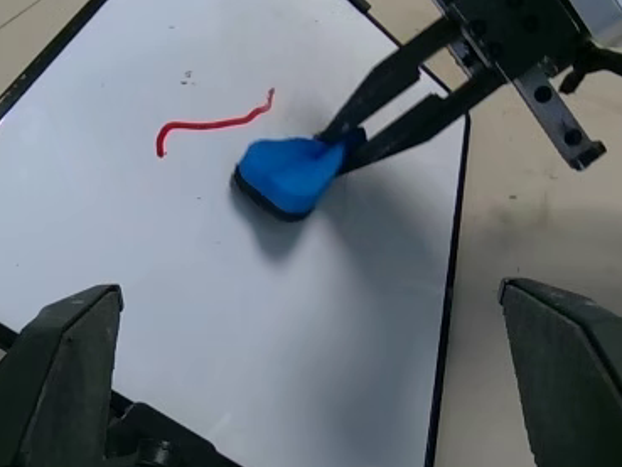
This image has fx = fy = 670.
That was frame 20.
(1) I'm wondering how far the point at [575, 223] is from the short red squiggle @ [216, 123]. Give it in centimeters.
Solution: 10.6
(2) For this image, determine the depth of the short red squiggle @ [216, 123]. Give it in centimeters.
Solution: 12.2
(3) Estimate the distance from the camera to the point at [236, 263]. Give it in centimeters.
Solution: 11.2
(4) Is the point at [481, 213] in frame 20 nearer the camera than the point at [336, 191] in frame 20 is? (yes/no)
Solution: no
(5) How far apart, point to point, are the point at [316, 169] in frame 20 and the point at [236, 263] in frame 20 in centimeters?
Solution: 2.4
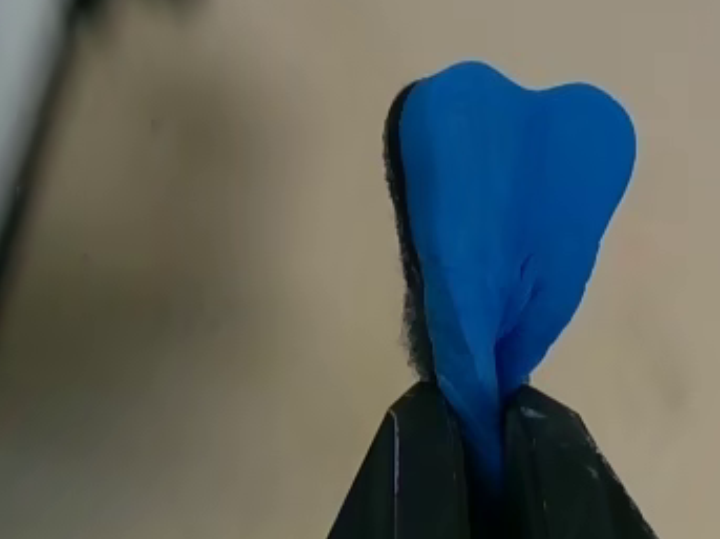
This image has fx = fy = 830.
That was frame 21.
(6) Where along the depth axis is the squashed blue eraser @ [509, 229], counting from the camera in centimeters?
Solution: 12.0
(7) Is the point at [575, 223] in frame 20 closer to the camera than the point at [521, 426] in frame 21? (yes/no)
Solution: no
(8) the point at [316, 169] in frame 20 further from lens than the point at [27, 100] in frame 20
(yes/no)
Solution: yes
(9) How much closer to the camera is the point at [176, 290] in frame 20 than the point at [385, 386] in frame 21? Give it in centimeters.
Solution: 11.7
